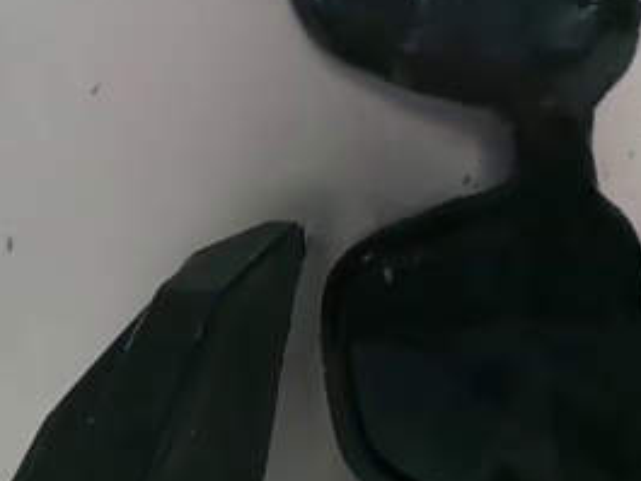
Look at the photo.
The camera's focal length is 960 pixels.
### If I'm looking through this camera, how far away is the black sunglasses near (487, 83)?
12.9 cm

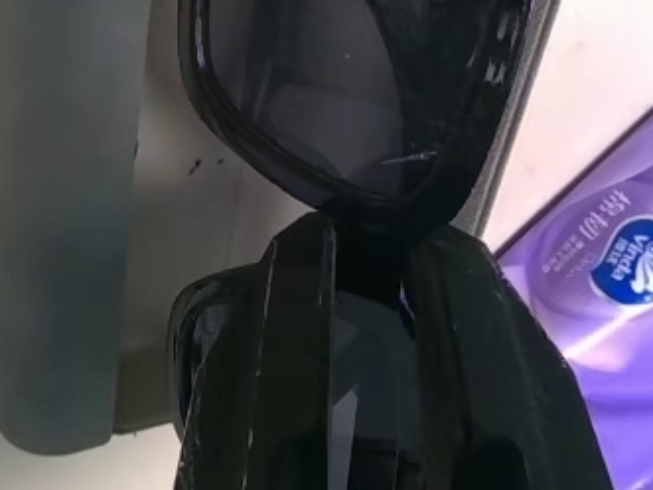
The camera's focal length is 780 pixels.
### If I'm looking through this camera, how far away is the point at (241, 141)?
12.4 cm

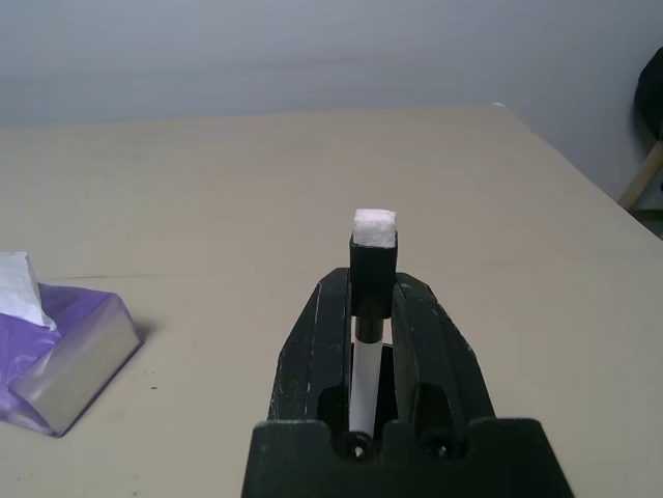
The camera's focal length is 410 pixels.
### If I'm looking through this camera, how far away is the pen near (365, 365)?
12.8 cm

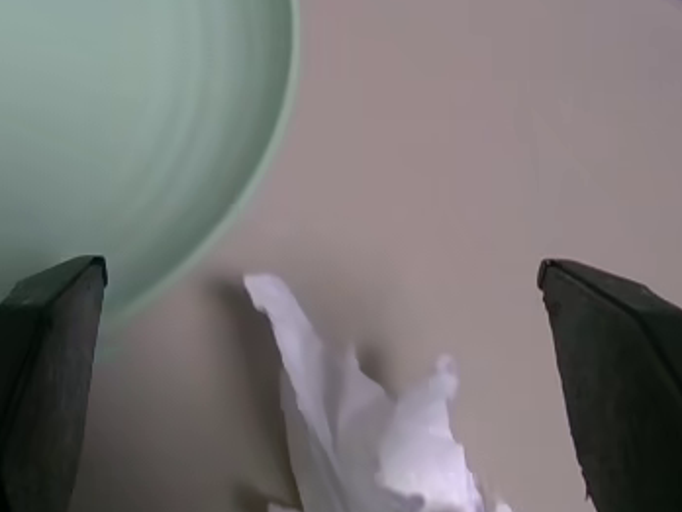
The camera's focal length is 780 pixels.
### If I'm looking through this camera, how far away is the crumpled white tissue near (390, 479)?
16.0 cm

